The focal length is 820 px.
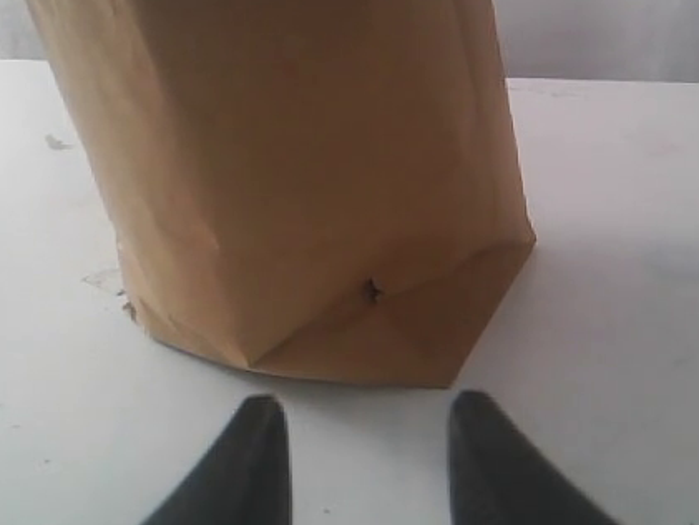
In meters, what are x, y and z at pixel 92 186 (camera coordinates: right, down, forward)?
(-0.204, -0.060, 0.649)

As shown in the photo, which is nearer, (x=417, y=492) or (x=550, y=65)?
(x=417, y=492)

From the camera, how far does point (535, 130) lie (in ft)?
2.01

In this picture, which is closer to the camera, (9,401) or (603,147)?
(9,401)

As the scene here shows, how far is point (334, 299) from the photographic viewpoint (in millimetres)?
381

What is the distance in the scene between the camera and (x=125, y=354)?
45.2 cm

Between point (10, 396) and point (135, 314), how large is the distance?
7.6 centimetres

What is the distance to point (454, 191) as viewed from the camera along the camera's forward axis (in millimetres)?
383

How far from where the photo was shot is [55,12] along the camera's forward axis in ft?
0.95

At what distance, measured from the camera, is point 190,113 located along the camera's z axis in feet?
0.95

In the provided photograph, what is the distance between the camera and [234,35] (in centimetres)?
27.4

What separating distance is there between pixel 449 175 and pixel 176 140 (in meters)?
0.13

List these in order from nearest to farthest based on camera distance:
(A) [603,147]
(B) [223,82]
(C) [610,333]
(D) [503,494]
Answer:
(D) [503,494] < (B) [223,82] < (C) [610,333] < (A) [603,147]

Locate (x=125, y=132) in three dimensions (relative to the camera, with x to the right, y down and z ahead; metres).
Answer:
(-0.085, -0.049, 0.310)

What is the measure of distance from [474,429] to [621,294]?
355 mm

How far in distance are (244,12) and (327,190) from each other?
85mm

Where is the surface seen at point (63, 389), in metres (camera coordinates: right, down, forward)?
(-0.148, 0.066, 0.427)

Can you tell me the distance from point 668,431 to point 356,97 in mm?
196

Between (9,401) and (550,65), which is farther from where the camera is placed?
(550,65)

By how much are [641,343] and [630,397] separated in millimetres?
40

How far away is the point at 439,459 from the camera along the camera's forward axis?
1.179ft

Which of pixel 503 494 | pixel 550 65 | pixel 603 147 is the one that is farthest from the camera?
pixel 550 65

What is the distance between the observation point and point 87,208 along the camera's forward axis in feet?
2.03
